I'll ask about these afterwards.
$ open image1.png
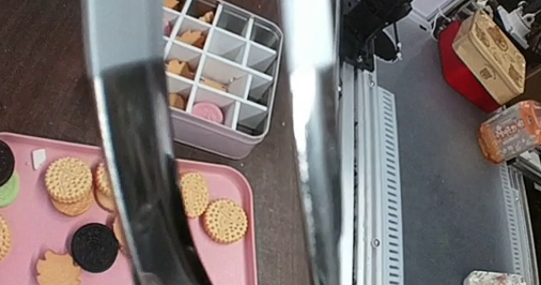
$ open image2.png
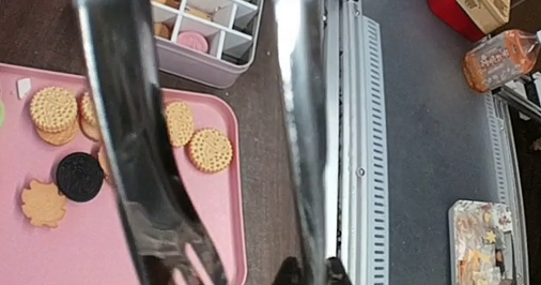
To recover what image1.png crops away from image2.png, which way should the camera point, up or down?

Down.

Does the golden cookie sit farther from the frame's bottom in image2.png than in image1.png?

Yes.

